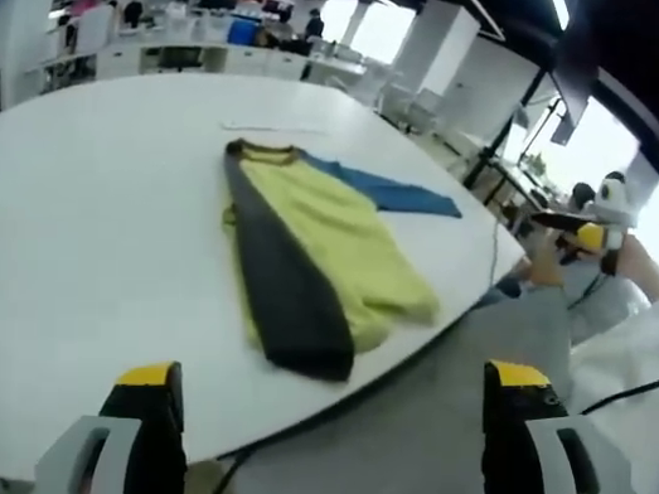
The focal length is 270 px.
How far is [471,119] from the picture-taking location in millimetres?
4100

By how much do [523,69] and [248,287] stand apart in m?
5.48

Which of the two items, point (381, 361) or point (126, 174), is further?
point (126, 174)

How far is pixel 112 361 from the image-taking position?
0.567 feet

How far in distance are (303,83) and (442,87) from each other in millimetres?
3966

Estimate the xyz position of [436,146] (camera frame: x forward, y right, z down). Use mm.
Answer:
(4376, 1949, -1838)

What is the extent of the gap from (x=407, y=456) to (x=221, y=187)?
45.4 cm

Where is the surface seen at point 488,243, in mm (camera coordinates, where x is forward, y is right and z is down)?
(611, 414, -10)

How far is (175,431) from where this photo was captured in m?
0.06

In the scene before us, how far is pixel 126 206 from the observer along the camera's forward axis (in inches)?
11.81

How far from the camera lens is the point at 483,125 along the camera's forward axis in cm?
395.7

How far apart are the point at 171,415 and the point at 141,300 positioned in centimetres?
21.9

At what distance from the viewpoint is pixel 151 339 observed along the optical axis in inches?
8.16

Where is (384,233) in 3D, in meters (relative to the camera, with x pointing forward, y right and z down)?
(0.444, 0.093, -0.022)

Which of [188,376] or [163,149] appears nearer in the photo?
[188,376]

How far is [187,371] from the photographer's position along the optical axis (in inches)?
8.01

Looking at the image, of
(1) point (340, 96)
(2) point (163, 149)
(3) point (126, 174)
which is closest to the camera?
(3) point (126, 174)

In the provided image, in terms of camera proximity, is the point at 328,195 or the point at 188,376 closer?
the point at 188,376

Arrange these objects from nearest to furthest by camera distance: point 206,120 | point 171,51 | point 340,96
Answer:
point 206,120, point 340,96, point 171,51

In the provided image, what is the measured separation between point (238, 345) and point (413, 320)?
230mm

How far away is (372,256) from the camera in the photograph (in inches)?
15.45

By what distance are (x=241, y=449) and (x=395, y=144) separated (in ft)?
3.04

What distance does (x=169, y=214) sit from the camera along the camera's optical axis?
0.32 meters
